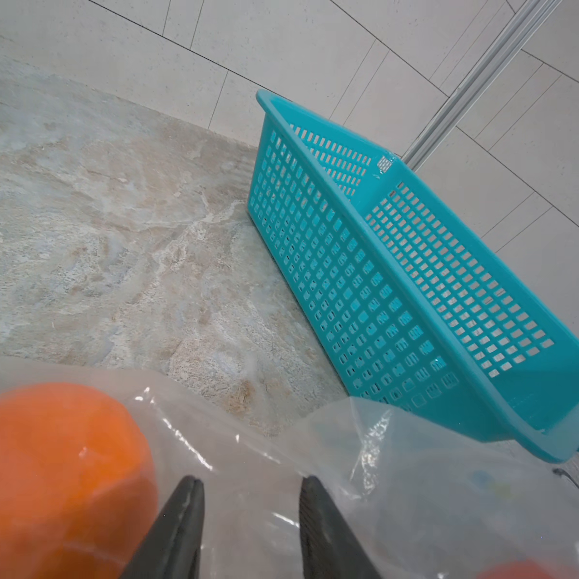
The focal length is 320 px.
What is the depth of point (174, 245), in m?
0.280
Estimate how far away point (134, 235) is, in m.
0.265
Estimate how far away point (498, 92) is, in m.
0.590
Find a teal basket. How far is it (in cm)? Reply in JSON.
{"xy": [442, 340], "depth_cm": 17.4}
